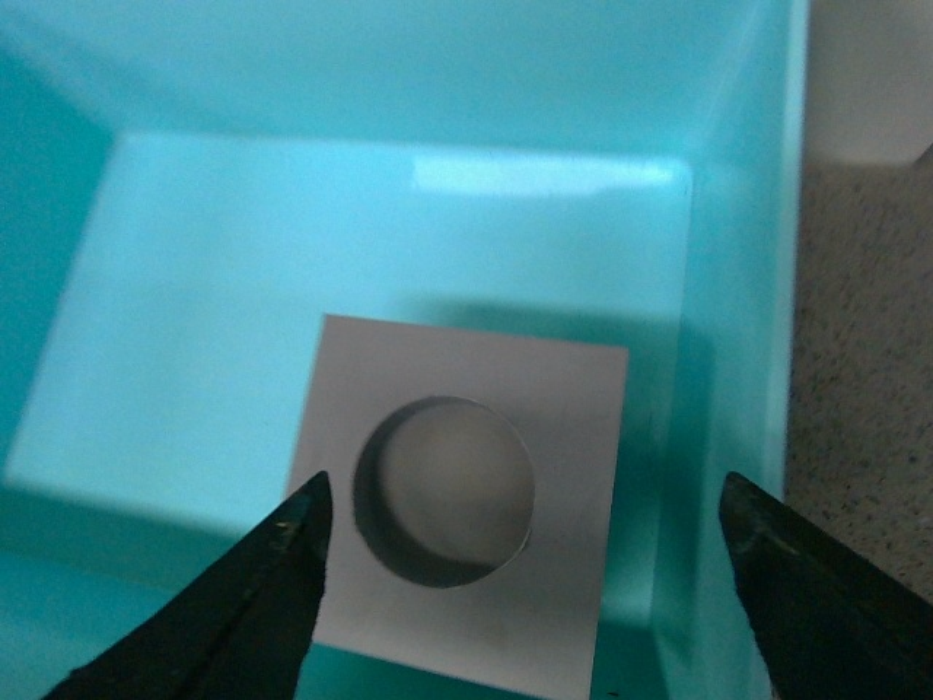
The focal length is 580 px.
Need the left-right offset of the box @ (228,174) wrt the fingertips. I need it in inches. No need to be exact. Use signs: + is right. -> -5
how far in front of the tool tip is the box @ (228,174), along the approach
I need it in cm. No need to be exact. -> 22
